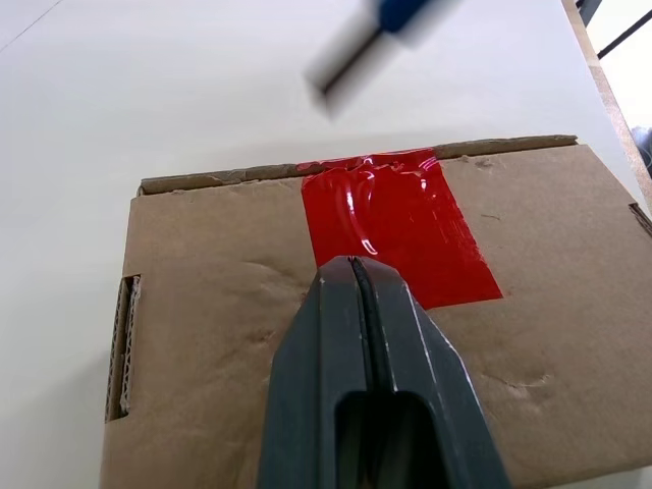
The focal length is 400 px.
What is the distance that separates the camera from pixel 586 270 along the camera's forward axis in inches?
4.28

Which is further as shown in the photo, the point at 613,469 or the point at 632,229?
the point at 632,229

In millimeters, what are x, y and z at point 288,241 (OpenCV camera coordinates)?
(-10, -1, 108)

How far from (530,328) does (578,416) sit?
0.021m

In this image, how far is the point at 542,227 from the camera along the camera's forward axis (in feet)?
0.381

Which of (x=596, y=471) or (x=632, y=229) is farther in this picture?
(x=632, y=229)

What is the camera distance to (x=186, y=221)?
0.359ft

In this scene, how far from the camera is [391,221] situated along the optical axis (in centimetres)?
11.6

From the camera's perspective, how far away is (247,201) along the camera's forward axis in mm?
112

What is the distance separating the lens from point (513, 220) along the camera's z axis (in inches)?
4.61

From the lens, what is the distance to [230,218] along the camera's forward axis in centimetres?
11.0

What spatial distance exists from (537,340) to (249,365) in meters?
0.069

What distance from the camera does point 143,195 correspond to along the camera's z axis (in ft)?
0.388

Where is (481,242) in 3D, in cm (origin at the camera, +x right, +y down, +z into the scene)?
(4.4, 0.0, 11.2)

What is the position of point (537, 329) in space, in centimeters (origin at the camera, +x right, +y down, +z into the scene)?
(5.2, 2.1, 9.8)

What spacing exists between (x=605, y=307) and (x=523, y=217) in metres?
0.032

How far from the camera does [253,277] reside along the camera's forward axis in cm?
10.1

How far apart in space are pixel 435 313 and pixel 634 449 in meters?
0.049

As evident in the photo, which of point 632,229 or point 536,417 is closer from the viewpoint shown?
point 536,417

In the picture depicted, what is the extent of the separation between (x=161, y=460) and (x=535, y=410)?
78mm

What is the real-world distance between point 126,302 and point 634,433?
0.119 m
